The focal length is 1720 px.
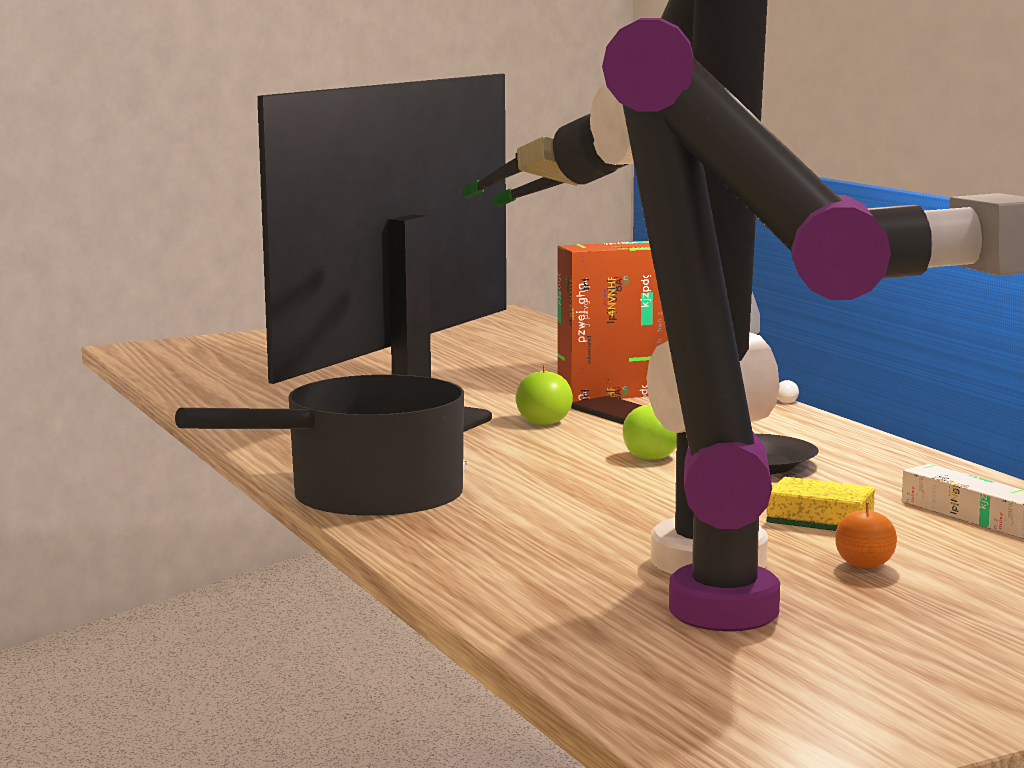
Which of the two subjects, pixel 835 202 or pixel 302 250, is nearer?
pixel 835 202

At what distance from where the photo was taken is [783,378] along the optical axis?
9.356ft

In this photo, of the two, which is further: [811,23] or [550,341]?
[811,23]

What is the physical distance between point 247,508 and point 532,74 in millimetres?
1572

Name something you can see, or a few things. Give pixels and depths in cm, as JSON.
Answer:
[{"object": "ball", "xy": [788, 391], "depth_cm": 236.8}, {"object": "pot", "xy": [363, 445], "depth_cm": 187.1}]

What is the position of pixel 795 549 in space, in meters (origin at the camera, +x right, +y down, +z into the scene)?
(0.292, 0.171, 1.770)

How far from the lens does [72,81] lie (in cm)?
395.5

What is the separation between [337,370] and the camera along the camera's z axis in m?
2.608

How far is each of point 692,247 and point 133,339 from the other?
290.6 centimetres

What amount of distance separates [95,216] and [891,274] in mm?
2943

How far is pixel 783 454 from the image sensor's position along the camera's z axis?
6.909 feet

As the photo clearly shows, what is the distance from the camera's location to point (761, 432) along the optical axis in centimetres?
223.2

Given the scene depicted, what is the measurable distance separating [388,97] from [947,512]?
0.849 meters

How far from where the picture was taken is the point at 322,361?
2090mm

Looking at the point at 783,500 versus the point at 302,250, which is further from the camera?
the point at 302,250

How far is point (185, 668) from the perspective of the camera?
3.928 meters

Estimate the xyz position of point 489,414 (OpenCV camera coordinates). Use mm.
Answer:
(-30, 41, 2296)

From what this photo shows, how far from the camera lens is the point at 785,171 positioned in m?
1.426
